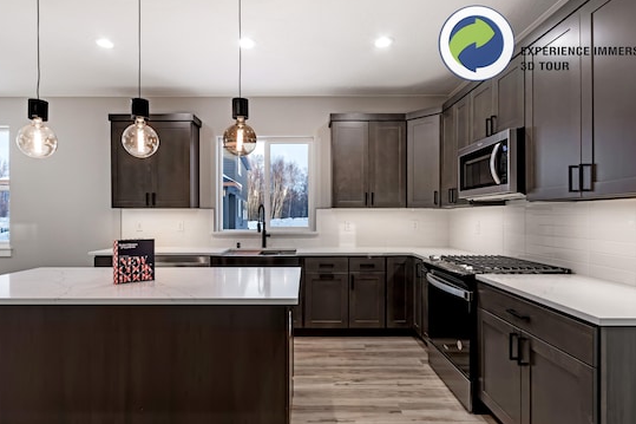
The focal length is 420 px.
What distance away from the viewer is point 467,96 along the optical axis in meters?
3.69

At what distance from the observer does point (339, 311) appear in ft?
14.3

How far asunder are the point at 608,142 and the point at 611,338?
0.92 m

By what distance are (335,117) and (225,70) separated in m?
1.26

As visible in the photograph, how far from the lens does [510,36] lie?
2913mm

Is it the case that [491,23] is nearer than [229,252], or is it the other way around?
[491,23]

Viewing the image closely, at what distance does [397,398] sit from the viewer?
2.89 meters

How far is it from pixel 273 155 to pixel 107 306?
3.16m

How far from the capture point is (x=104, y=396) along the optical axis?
218cm

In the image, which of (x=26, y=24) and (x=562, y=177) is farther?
(x=26, y=24)

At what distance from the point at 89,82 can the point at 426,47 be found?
3403 millimetres

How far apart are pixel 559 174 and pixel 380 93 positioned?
112 inches

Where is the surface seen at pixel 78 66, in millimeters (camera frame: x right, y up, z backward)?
(-2267, 1370, -3965)

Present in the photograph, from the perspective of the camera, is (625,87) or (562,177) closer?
(625,87)

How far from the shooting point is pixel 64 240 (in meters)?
4.87

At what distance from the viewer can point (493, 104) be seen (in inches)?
125

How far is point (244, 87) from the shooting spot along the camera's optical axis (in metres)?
4.64

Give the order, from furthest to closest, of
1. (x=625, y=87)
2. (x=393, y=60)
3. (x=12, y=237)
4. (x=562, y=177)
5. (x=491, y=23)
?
(x=12, y=237) → (x=393, y=60) → (x=491, y=23) → (x=562, y=177) → (x=625, y=87)

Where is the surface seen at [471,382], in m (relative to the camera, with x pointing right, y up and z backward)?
(0.98, -1.09, -2.70)

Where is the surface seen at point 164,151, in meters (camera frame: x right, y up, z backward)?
(-1.66, 0.65, -4.54)

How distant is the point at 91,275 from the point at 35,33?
2053 millimetres

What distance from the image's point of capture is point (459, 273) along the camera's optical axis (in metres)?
2.79

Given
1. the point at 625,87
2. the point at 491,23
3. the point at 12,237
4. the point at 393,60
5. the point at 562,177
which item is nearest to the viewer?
the point at 625,87
